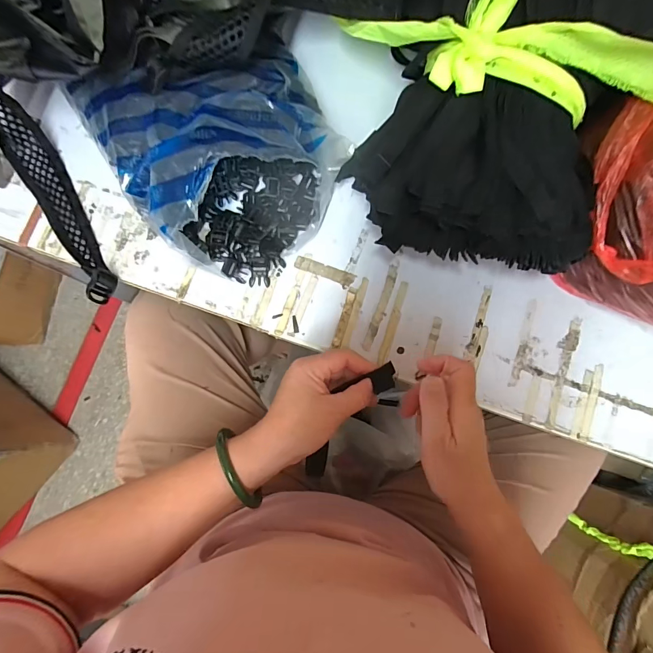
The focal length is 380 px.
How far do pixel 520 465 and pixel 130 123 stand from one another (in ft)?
1.895

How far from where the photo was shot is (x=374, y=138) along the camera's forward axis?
0.335 meters

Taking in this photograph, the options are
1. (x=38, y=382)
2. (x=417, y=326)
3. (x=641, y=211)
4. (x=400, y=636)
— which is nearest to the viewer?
(x=400, y=636)

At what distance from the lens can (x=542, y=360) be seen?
0.398 m

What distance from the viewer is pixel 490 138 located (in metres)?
0.328

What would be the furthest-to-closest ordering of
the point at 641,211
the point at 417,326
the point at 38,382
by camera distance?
the point at 38,382, the point at 417,326, the point at 641,211

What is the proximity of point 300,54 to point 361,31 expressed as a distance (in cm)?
10.1

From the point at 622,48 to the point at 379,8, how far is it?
0.251m

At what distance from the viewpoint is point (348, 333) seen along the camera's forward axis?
0.418 metres

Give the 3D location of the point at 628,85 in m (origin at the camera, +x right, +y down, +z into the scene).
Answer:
(0.240, -0.188, 0.305)

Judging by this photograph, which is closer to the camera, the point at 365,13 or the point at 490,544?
the point at 490,544

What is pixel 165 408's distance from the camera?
0.471m

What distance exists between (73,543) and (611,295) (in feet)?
1.649

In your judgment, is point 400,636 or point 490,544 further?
point 490,544

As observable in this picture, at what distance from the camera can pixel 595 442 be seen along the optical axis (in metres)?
0.377

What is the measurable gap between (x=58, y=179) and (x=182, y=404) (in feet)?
0.946

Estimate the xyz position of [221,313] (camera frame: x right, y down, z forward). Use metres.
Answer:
(-0.112, -0.012, 0.430)

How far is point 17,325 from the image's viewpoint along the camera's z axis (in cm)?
109.2

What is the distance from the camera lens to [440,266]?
425 millimetres

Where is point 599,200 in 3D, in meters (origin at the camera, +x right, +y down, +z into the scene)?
(0.240, -0.108, 0.331)

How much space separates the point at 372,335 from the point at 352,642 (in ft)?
0.895

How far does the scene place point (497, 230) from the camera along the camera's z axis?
1.091 feet
